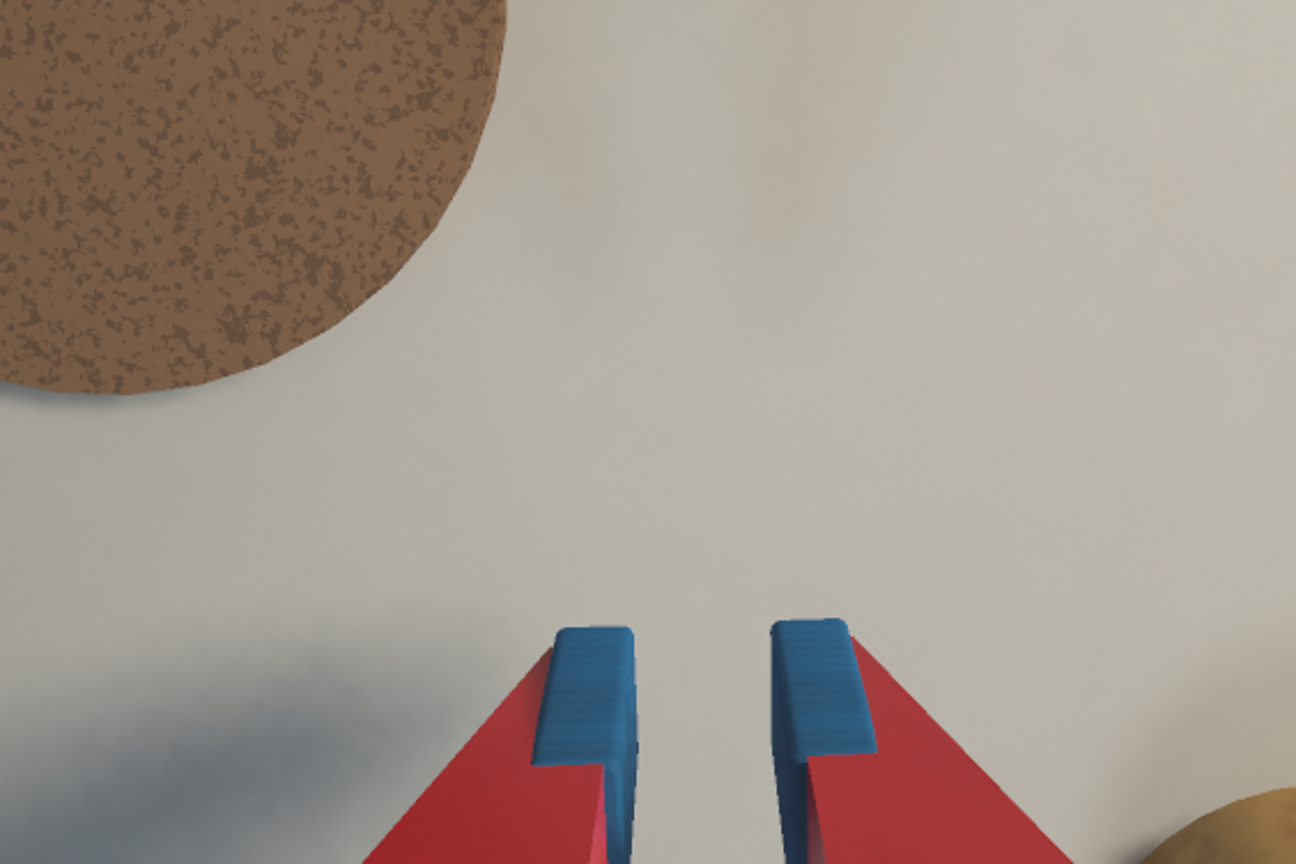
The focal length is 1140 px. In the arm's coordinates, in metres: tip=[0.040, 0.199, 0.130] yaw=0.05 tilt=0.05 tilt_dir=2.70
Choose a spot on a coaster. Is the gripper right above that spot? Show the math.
Coaster: at (230, 54)
Where the gripper would land: (712, 526)
Gap right in the picture ≈ -0.050 m
Gap up in the picture ≈ 0.056 m
Picture right, in the arm's axes = (cos(yaw), sin(yaw)) = (cos(0.05), sin(0.05)) = (0.999, 0.050)
Picture up, in the arm's axes = (-sin(yaw), cos(yaw)) = (-0.050, 0.999)
Move = gap right × picture right + gap up × picture up = -0.050 × (0.999, 0.050) + 0.056 × (-0.050, 0.999) = (-0.053, 0.053) m
Target = tip + move = (0.040, 0.199) + (-0.053, 0.053) = (-0.013, 0.252) m
Distance to move = √((-0.053)² + 0.053²) = 0.075 m
Lined up (within 0.02 m)? 0.075 ≥ 0.02, so no
